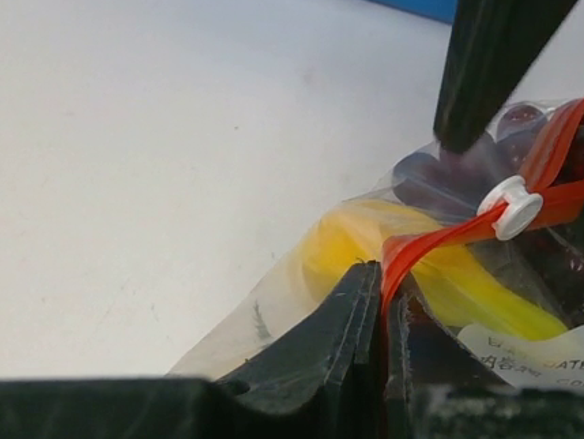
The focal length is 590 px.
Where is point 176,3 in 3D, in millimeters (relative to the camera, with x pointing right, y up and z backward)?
(-100, 192, -550)

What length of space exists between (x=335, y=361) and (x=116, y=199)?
380 mm

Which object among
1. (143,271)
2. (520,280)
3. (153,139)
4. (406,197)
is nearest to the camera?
(520,280)

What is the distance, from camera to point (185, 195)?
0.44 m

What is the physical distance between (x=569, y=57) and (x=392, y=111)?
0.16m

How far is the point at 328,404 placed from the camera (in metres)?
0.07

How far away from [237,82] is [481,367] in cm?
43.4

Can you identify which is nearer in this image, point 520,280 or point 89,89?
point 520,280

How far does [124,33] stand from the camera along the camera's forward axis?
1.760ft

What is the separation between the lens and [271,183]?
16.96 inches

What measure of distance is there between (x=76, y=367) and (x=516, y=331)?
30.2cm

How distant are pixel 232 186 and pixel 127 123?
0.348 feet

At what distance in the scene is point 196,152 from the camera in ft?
1.50

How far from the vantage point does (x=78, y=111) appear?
0.49 m

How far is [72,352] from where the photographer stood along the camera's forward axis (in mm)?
386

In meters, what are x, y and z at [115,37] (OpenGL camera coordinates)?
(-0.147, 0.155, -0.535)

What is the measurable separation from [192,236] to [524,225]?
0.30m

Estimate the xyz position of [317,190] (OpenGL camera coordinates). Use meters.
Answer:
(0.020, 0.021, -0.422)

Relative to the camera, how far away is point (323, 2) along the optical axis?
52.9 cm

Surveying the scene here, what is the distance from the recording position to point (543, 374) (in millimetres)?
153

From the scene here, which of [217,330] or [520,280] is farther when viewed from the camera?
[217,330]

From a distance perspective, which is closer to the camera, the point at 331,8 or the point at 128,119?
the point at 128,119

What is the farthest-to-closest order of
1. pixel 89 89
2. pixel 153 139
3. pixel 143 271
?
pixel 89 89
pixel 153 139
pixel 143 271
